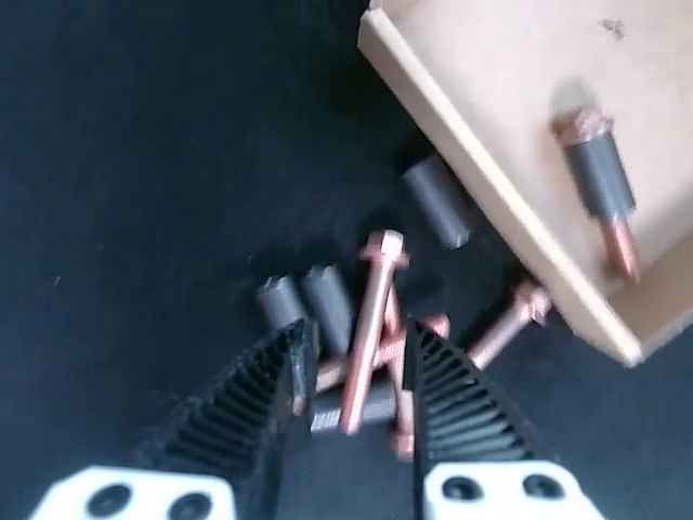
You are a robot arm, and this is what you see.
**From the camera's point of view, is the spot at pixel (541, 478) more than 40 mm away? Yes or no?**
Yes.

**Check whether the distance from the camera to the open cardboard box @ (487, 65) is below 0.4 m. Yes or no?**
Yes.

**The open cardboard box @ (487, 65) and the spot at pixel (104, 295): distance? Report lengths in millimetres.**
It comes to 190 mm.

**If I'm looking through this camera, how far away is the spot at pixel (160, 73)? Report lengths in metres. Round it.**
0.20 m.

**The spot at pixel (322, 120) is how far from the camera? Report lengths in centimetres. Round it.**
Around 21 cm.

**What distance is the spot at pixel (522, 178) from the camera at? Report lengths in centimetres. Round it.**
Estimated at 21 cm.

